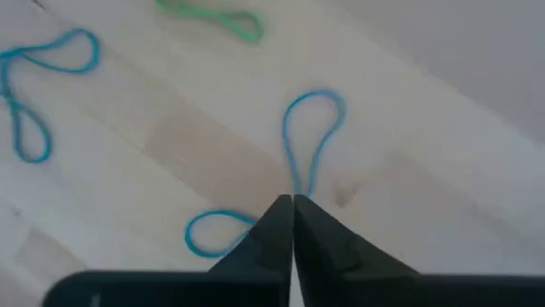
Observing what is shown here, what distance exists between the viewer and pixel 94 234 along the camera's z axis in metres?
0.214

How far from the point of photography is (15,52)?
208 millimetres

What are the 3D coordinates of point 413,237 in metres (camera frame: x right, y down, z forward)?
(0.087, 0.052, 0.189)

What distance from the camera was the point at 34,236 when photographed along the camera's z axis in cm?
22.0

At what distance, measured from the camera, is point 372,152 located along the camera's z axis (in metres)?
0.187

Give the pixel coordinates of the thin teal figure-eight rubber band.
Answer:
(295, 176)

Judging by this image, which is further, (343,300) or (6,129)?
(6,129)

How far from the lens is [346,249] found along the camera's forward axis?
64mm

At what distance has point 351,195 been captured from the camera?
0.625 feet

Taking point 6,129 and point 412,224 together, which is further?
point 6,129

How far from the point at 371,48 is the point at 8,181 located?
272 millimetres

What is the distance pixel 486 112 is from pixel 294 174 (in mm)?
117

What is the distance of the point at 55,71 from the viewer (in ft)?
0.674

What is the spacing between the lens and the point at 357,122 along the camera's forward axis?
0.610 ft

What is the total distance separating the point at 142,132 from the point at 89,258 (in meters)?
0.103

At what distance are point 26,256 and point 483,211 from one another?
1.047 ft

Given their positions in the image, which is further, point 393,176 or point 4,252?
point 4,252

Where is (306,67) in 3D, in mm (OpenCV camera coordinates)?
(20, -53, 186)
